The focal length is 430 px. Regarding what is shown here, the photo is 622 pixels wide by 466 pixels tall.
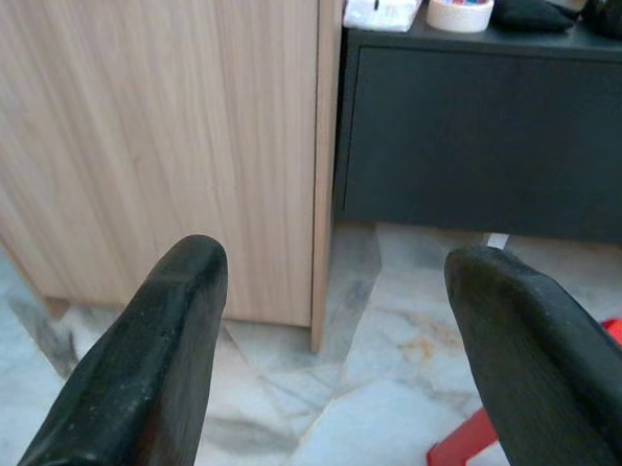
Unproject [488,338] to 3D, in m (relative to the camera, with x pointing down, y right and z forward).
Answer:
(0.021, 0.035, 0.084)

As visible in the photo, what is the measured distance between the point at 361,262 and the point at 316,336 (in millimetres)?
285

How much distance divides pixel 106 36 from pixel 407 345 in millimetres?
740

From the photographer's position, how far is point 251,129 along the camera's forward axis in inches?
20.41

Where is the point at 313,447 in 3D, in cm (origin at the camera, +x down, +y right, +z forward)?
(36.7, 0.3, 71.8)

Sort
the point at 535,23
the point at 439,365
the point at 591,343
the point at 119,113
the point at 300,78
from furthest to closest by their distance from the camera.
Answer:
the point at 439,365
the point at 535,23
the point at 119,113
the point at 300,78
the point at 591,343

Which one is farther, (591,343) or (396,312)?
(396,312)

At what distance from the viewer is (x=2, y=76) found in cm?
51.1

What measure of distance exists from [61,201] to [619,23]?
0.853 metres

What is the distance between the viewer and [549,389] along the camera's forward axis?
64mm

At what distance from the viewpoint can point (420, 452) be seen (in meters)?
0.714

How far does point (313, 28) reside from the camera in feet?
1.409

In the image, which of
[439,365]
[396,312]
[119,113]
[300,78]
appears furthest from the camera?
[396,312]

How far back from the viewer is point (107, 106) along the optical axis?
522 millimetres

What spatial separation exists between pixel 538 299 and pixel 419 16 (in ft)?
2.217

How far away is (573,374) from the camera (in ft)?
0.196

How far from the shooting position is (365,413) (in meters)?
0.763

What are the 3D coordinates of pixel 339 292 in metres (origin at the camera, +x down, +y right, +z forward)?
(0.135, 0.064, 0.968)

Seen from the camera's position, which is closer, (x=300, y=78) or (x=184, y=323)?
(x=184, y=323)

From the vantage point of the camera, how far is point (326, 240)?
2.298 ft

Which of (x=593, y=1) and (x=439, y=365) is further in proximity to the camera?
(x=439, y=365)

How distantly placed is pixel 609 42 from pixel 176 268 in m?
0.729

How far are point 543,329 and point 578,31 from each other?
73.3cm
